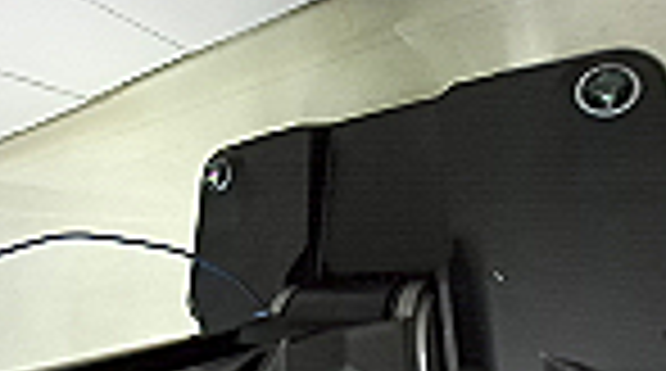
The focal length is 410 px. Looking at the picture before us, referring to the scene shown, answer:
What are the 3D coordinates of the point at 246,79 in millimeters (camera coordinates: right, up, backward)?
(-217, 270, -1044)

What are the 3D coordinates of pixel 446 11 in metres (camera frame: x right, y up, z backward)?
(0.222, 0.342, -0.791)

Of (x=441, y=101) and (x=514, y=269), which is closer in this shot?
(x=514, y=269)

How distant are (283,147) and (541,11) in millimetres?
514

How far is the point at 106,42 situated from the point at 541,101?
97.0 centimetres

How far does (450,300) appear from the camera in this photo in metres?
0.394

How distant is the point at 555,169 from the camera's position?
1.331ft

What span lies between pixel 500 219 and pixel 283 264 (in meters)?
0.287

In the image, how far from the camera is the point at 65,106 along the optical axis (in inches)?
53.02

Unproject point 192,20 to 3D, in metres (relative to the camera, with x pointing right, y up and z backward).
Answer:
(-0.306, 0.362, -0.906)

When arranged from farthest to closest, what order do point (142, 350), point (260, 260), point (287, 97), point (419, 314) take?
point (287, 97)
point (260, 260)
point (419, 314)
point (142, 350)

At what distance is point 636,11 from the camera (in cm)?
63.2

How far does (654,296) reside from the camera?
0.348 metres

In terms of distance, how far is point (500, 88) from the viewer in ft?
1.465

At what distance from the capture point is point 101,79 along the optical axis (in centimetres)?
116.1

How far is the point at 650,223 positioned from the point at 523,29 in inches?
18.82

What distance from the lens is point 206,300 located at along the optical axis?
2.082 ft

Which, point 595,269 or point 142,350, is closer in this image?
point 142,350

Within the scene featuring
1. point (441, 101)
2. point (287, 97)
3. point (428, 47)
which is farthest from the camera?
point (287, 97)

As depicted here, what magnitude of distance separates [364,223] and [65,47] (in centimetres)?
89.7

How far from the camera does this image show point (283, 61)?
98.7cm

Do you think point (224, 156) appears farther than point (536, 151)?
Yes

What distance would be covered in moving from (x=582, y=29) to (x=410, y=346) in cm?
62.0
